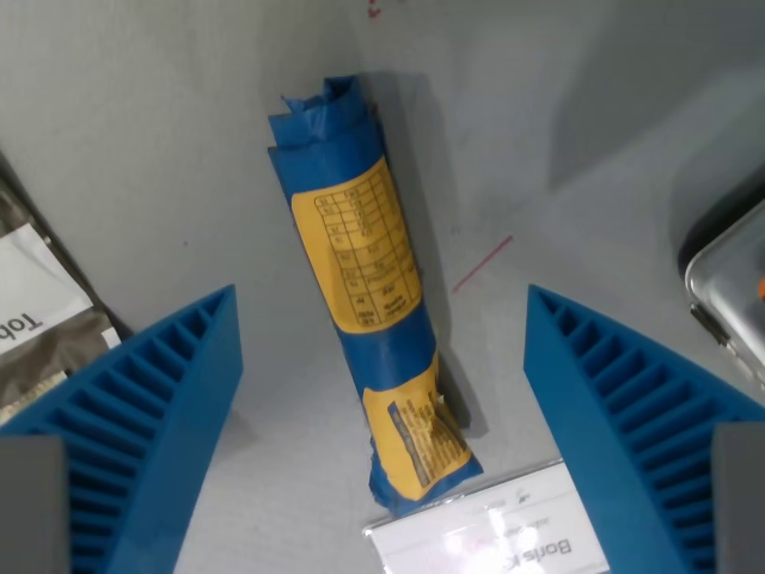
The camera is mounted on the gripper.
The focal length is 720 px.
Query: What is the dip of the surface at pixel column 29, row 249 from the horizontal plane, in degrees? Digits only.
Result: 4
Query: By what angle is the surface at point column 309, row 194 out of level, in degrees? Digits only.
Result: 35
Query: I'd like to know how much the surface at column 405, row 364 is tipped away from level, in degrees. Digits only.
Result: 18
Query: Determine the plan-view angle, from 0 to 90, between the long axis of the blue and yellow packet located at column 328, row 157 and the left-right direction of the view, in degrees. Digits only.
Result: 73
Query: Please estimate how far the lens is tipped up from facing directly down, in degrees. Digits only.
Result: 22
